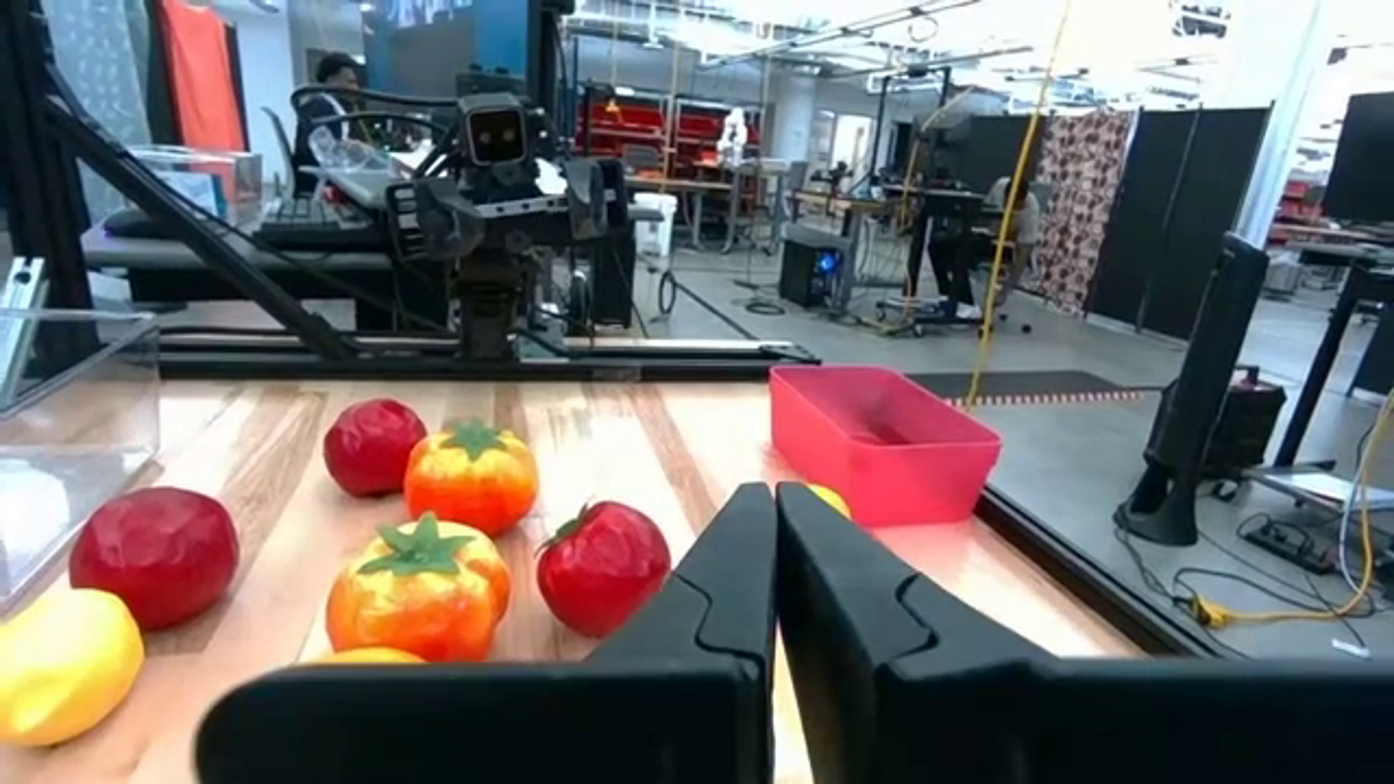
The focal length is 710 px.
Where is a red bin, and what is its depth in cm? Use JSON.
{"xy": [898, 460], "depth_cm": 49.1}
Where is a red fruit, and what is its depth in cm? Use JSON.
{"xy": [153, 556], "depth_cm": 33.0}
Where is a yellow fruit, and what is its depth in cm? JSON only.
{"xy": [70, 641], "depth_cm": 27.9}
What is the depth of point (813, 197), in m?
4.985
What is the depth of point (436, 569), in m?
0.316
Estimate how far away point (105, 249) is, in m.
0.846
